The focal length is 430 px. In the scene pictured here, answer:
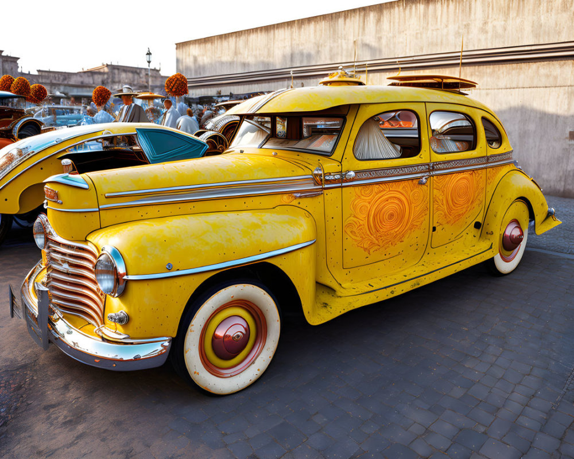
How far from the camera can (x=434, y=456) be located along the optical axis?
2229 mm

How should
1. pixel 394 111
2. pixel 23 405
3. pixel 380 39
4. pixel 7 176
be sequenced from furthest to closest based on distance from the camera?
pixel 380 39
pixel 7 176
pixel 394 111
pixel 23 405

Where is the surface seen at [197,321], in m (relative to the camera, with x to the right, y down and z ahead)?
(-0.52, 0.53, 2.48)

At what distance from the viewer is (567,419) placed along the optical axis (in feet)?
8.20

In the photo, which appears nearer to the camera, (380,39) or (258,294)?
(258,294)

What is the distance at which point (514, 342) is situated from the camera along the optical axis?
3.34 meters

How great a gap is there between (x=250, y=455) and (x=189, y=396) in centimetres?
66

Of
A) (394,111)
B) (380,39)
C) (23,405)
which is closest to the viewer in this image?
(23,405)

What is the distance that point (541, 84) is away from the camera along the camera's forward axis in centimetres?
868

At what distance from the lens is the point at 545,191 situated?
9227mm

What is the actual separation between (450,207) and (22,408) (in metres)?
3.62

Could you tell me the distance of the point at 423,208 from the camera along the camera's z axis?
3.65m

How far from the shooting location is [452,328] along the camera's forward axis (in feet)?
11.8

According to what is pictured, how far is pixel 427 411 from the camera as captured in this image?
2564 mm

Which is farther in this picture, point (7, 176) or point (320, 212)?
point (7, 176)

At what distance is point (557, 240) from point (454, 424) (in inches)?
178

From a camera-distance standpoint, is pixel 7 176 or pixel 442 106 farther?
pixel 7 176

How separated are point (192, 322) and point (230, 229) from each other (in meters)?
0.59

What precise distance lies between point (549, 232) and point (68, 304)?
641 centimetres

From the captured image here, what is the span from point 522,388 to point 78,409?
281 cm

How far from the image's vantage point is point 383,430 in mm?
2412

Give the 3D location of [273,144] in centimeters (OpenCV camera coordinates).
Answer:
(-11, -71, 356)

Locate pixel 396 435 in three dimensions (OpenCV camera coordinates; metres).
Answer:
(0.61, 1.15, 2.37)
